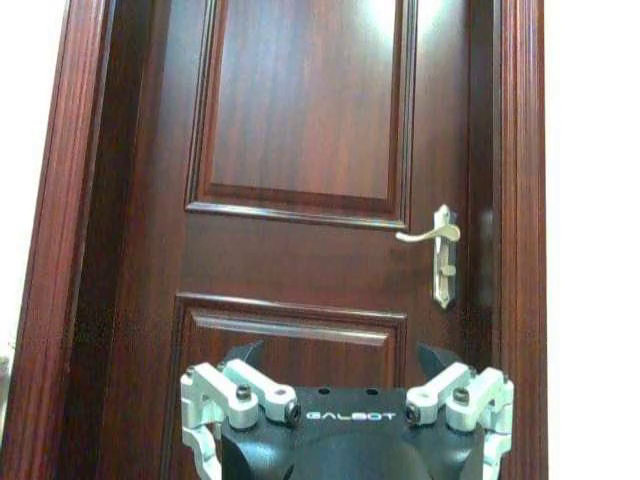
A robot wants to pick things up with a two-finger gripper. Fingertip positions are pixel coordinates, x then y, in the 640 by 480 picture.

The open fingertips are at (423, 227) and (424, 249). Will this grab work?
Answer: Yes

